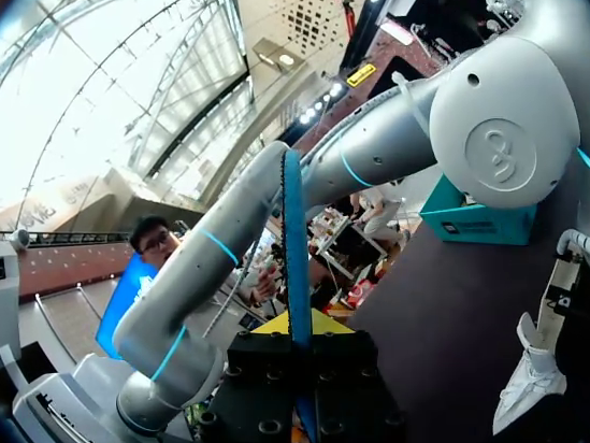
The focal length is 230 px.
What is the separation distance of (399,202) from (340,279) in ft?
3.809

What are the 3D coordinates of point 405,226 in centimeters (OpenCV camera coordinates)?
(138.9, 5.5, 260.6)

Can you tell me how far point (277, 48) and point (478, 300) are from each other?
720.4cm

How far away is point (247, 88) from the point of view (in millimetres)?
6204

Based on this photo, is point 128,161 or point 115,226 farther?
point 128,161

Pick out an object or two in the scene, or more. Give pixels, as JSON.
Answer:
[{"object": "insole", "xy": [296, 230]}]

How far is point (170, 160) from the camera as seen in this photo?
18.917ft

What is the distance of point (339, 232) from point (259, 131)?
5463 millimetres

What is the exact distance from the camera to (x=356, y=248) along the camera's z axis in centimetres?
273.4

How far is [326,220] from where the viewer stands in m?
2.942

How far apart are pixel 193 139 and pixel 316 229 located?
521.0cm

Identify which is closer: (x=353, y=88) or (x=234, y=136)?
(x=353, y=88)

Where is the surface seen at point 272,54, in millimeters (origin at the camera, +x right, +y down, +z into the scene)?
(-712, -4908, 5302)

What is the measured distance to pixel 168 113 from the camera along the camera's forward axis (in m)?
4.827

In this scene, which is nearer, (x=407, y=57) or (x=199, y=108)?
(x=407, y=57)

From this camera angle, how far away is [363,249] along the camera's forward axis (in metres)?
2.711

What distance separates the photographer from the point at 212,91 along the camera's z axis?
5596 mm

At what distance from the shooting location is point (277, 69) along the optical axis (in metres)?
5.748
